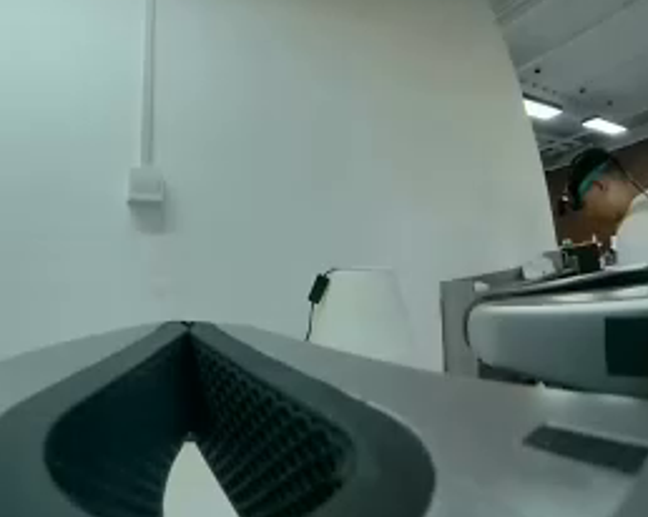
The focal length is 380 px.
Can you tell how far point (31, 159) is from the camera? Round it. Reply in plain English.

That's 69 centimetres.

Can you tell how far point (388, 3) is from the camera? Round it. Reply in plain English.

That's 145 centimetres.

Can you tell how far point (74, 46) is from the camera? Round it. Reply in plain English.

That's 73 centimetres.

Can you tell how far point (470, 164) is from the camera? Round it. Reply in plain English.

That's 162 centimetres.

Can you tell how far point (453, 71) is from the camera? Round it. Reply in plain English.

That's 164 centimetres.

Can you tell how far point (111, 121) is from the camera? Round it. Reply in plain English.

That's 80 centimetres.

